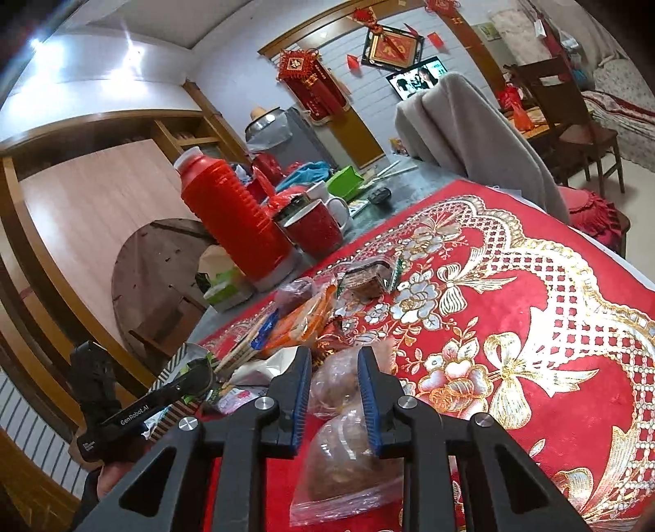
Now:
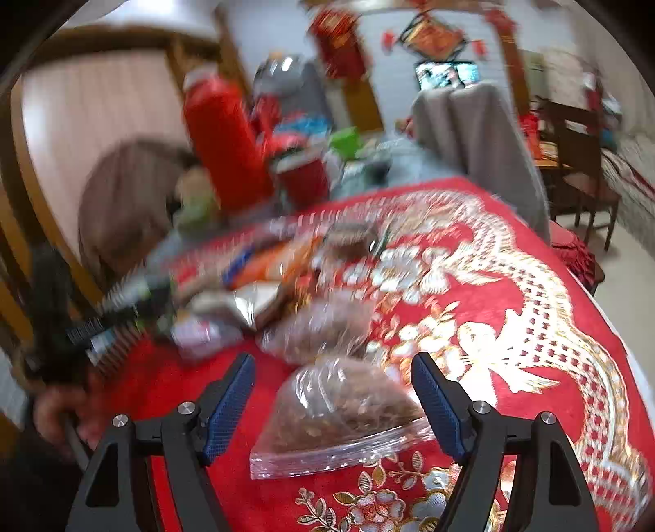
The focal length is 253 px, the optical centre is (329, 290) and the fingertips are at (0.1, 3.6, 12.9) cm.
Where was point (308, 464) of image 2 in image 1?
[344, 508]
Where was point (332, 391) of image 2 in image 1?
[353, 439]
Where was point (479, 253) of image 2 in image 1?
[492, 255]
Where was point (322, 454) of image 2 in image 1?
[355, 498]
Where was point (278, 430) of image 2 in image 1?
[311, 482]
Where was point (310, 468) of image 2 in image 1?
[347, 511]
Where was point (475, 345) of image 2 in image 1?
[503, 356]
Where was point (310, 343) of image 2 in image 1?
[332, 395]
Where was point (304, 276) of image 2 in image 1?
[326, 329]
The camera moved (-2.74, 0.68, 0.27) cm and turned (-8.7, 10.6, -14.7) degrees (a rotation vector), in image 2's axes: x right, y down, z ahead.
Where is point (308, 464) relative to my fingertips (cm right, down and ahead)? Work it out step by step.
In image 1: (344, 508)
Lens distortion: too large to triangulate
Estimated depth ≈ 11.8 cm
Right of the camera ≈ -1.1 cm
Down from the camera ≈ 9.8 cm
Offset = (right, down, depth) - fingertips = (-1.1, 9.8, 11.8) - (0.1, 3.6, 12.9) = (-1.2, 6.2, -1.1) cm
Between the fingers? no
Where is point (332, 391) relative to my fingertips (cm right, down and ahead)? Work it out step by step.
In image 1: (353, 439)
Lens distortion: noticeable, but triangulation still works here
Without the rotation = (353, 439) rotated by (8.7, -10.6, 14.7) degrees = (275, 388)
Parallax in x = 275 - 332 = -57 px
Pixels from centre = 275 - 329 = -54 px
Depth = (focal length * move right - pixels from centre * move ahead) / parallax = (253 * (-2.74) - (-54) * 0.27) / (-57) = (-693.22 - (-14.58)) / (-57) = -678.64 / (-57) = 11.9 cm
Right of the camera ≈ 0.2 cm
Down from the camera ≈ 5.0 cm
Offset = (right, down, depth) - fingertips = (0.2, 5.0, 11.9) - (0.1, 3.6, 12.9) = (0.1, 1.4, -1.0) cm
Between the fingers? maybe
